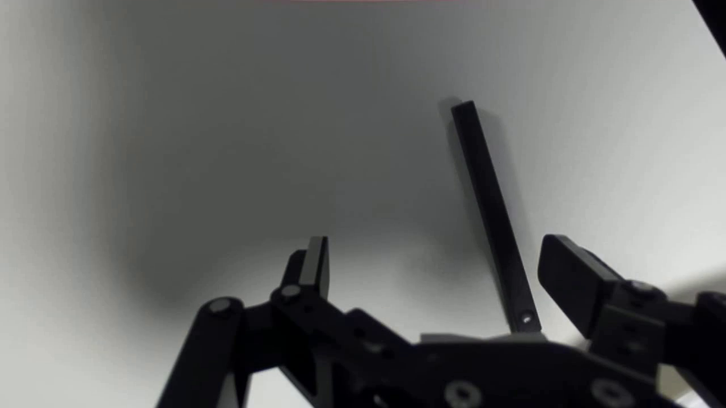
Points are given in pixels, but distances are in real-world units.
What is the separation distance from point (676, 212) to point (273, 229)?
192mm

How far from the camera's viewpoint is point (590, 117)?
178mm

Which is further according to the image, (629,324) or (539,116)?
(539,116)

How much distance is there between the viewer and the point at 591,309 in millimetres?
123

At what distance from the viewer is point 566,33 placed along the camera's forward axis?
17.3 centimetres

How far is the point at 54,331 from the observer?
190mm

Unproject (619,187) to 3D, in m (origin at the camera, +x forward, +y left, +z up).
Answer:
(0.183, -0.124, 0.007)

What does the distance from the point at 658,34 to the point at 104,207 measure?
0.867 ft

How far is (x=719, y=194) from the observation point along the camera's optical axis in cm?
18.4

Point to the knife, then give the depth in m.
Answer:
(493, 204), 0.179 m

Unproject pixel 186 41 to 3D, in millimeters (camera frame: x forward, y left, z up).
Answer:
(171, 75, 72)

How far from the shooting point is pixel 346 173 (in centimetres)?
18.1

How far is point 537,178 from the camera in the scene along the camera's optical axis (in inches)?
7.17

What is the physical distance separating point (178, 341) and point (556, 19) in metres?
0.232

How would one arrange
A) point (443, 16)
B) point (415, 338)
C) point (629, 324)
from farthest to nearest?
point (415, 338) → point (443, 16) → point (629, 324)

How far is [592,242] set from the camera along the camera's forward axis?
0.187 metres

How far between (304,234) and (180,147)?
2.73 inches
